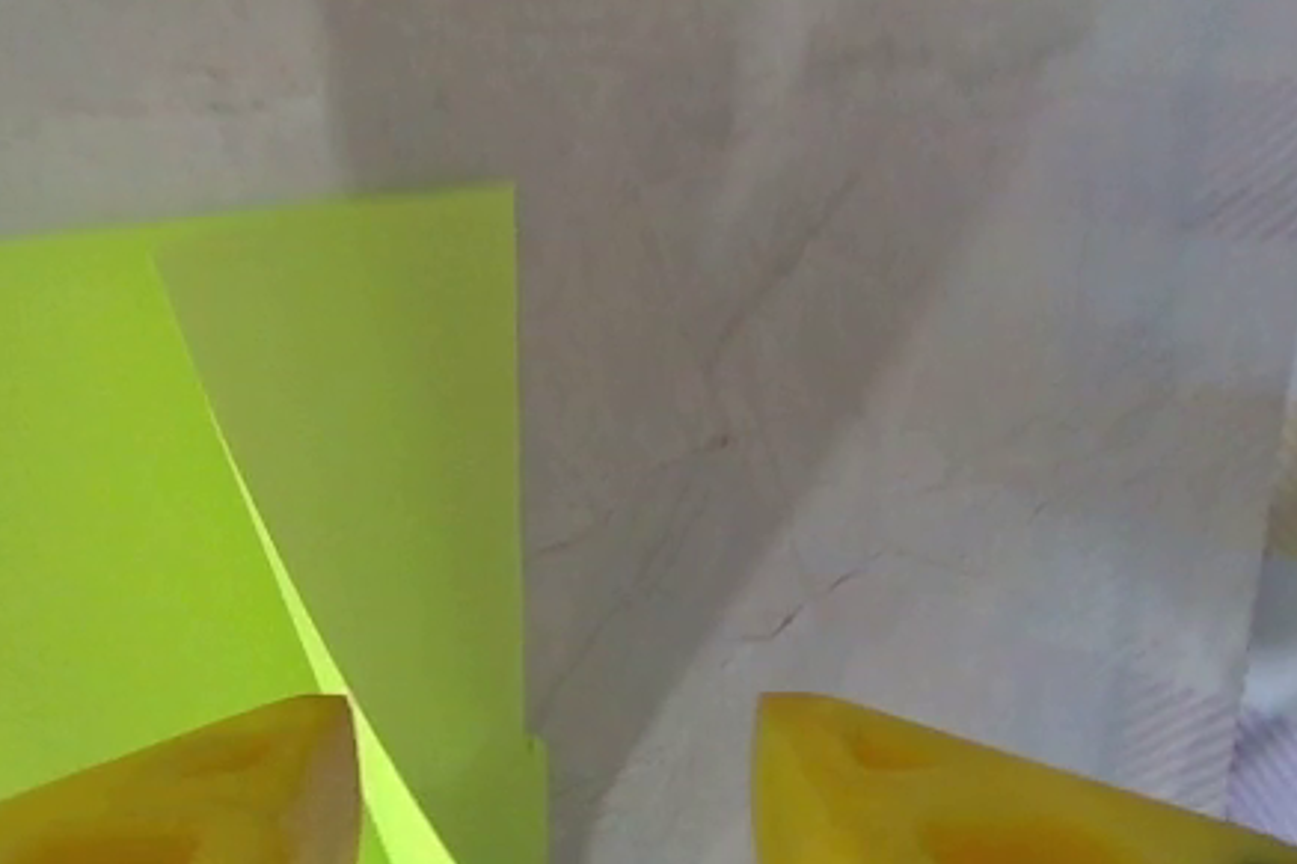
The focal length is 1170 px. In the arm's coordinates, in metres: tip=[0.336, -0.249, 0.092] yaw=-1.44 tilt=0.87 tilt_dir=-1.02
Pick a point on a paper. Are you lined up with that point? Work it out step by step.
Paper: pixel (90, 595)
Going straight down, the gripper lands at: (101, 544)
Gap right in the image ≈ -0.002 m
Gap up in the image ≈ -0.007 m
Image right, in the arm's axes = (cos(yaw), sin(yaw)) = (cos(-1.44), sin(-1.44)) = (0.130, -0.991)
Image up, in the arm's axes = (-sin(yaw), cos(yaw)) = (0.991, 0.130)
Move = gap right * image right + gap up * image up = -0.002 * (0.130, -0.991) + (-0.007) * (0.991, 0.130) = (-0.007, 0.001) m
Target = tip + move = (0.336, -0.249) + (-0.007, 0.001) = (0.329, -0.248) m
Distance to move = sqrt((-0.007)^2 + 0.001^2) = 0.007 m
Lined up (within 0.02 m)? 0.007 < 0.02, so yes
